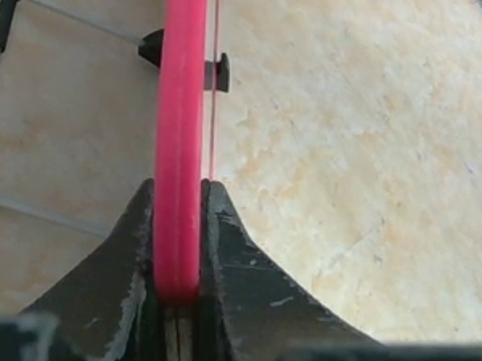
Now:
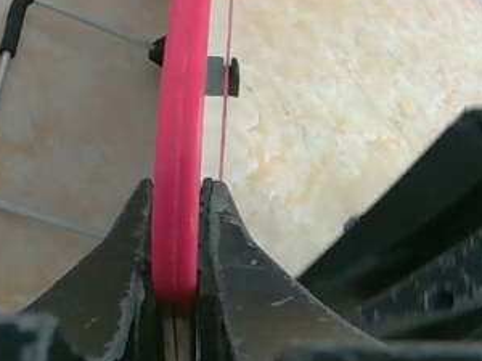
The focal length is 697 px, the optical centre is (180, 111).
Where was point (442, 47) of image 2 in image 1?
[429, 40]
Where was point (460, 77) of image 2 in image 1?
[446, 71]
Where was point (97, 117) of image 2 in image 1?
[87, 112]
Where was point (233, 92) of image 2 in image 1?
[222, 86]
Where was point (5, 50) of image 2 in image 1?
out of view
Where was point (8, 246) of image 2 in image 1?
out of view
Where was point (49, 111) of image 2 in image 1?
[39, 106]
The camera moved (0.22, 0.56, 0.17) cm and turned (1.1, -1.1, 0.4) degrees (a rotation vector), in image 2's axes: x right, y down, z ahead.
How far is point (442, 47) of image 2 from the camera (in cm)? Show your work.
In image 1: (429, 40)
Lens distortion: small
Corrected for the turn = (429, 40) rotated by (-1.1, 1.1, -0.4) degrees = (443, 51)
Disparity in y = 51 - 47 = 4 px, too small to triangulate
Estimated depth ≈ 81.9 cm
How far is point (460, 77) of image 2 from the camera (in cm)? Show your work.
In image 1: (446, 71)
Lens distortion: small
Corrected for the turn = (446, 71) rotated by (-1.1, 1.1, -0.4) degrees = (461, 82)
Disparity in y = 82 - 77 = 5 px, too small to triangulate
Estimated depth ≈ 80.2 cm
